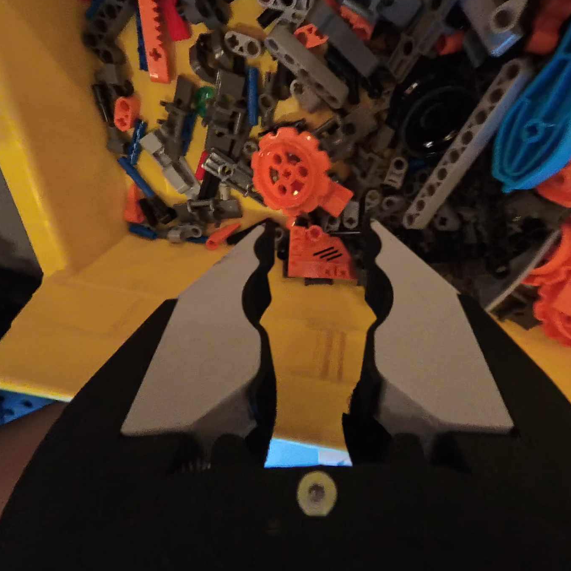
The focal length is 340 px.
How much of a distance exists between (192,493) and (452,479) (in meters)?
0.039

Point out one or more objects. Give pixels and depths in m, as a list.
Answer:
- orange gear wheel (290, 174): 0.147 m
- yellow bin (9, 36): 0.126 m

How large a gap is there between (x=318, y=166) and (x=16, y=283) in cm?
22.9

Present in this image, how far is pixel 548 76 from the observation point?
93 mm

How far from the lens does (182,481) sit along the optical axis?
0.186ft

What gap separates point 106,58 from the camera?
6.05 inches

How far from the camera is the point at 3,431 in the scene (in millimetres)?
272

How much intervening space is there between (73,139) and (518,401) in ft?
0.632

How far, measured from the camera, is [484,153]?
4.70 inches

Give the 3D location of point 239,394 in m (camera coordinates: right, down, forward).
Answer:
(-0.008, 0.021, 0.072)

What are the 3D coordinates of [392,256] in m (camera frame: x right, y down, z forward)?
(0.036, -0.010, 0.107)

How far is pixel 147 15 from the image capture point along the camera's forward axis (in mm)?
135

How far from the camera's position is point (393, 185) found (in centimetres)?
15.1

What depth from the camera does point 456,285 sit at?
0.151 meters
